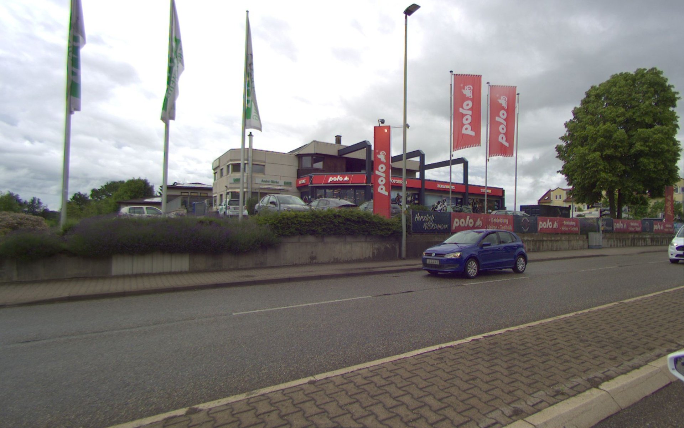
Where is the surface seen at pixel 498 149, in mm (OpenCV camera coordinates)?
(8470, -3547, 19356)

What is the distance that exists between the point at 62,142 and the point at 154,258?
13.3ft

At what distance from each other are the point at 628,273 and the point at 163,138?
599 inches

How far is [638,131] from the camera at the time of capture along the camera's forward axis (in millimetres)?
34336

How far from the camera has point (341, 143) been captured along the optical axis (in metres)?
39.5

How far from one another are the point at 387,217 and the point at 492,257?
511cm

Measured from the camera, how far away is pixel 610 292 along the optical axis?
750cm

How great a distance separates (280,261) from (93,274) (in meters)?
5.37

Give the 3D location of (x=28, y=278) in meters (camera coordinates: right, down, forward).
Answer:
(-7.83, 1.47, 8.68)

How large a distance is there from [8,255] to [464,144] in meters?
17.6

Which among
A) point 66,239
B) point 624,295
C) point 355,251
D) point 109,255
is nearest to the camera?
point 624,295

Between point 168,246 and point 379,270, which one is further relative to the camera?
point 379,270

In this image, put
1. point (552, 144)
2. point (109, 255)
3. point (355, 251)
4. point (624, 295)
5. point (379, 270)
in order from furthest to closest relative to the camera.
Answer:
1. point (552, 144)
2. point (355, 251)
3. point (379, 270)
4. point (109, 255)
5. point (624, 295)

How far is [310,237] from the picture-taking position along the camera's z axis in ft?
42.8

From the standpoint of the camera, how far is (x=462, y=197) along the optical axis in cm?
4203

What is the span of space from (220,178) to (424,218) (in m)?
28.8

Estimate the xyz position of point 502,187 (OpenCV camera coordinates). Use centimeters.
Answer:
(2065, -366, 4587)

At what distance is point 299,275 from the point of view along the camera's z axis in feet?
33.9

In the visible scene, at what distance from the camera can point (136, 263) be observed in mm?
10044

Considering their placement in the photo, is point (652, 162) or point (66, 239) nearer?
point (66, 239)

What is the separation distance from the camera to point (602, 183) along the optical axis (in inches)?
1414

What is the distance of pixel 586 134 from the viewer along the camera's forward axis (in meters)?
36.9

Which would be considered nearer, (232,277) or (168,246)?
(232,277)
